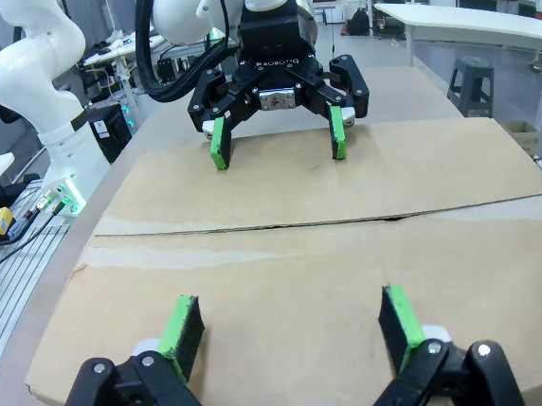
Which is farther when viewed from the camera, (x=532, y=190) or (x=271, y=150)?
(x=271, y=150)

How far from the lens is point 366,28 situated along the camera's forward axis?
3.790m

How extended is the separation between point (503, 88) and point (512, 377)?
3.185 m

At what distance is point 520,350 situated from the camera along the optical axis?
0.114 m

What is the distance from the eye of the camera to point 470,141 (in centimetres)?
24.7

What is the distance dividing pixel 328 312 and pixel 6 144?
343.5cm

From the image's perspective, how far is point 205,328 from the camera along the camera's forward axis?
15.7 centimetres

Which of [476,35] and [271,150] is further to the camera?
[476,35]

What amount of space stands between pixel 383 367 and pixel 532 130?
215.2 cm

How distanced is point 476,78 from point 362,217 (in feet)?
7.690

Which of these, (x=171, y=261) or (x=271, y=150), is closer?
(x=171, y=261)

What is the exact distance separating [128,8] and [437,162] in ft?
16.917

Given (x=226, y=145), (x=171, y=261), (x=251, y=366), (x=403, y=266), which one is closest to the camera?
(x=251, y=366)

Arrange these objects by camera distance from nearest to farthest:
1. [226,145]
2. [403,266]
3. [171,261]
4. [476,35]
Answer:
[403,266], [171,261], [226,145], [476,35]

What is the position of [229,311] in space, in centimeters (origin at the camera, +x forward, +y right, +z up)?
(16.5, -2.1, -5.4)

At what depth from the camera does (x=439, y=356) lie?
82 millimetres

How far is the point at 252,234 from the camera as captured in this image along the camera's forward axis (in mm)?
208

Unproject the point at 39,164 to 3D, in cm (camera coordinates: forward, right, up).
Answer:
(266.9, -214.8, 35.8)

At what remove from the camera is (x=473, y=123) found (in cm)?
26.9

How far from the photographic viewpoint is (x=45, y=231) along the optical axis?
0.653 m

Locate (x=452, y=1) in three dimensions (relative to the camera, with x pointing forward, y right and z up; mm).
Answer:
(3156, 2131, 2382)

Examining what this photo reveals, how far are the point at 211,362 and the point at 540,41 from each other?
1652mm

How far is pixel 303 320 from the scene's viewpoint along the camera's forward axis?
155 millimetres
